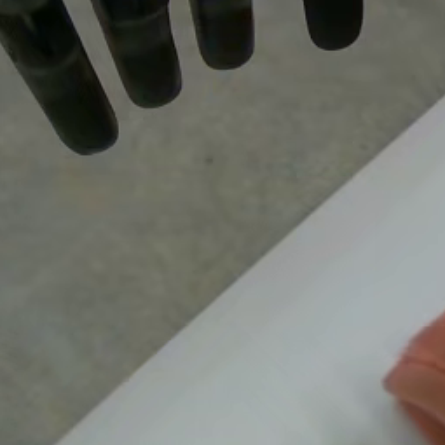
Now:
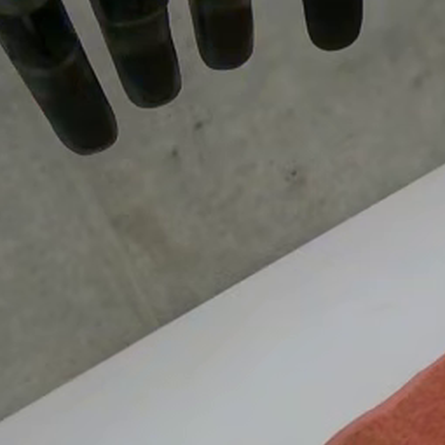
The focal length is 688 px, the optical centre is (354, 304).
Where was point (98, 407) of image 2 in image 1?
[414, 163]
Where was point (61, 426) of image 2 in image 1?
[382, 189]
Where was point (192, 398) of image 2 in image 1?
out of view
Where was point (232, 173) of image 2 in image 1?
out of view
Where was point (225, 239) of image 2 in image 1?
out of view
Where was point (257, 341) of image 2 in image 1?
out of view
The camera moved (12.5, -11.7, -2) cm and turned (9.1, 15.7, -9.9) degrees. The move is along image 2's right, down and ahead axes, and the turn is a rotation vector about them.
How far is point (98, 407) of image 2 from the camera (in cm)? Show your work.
Same point in image 1: (414, 163)
Lens distortion: small
With the camera's turn undone = (414, 163) rotated by (-9.1, -15.7, 9.9) degrees = (239, 269)
Shift in x = 239 − 98 = 141 px
Pixels from centre = 239 − 354 = -115 px
Depth = (focal length × move right − pixels from centre × move ahead) / shift = (688 × 12.5 − (-115) × (-2)) / 141 = (8600 − 230) / 141 = 8370 / 141 = 59.4 cm
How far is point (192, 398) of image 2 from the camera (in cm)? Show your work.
Same point in image 1: out of view, so can't triangulate
Depth ≈ 52.7 cm
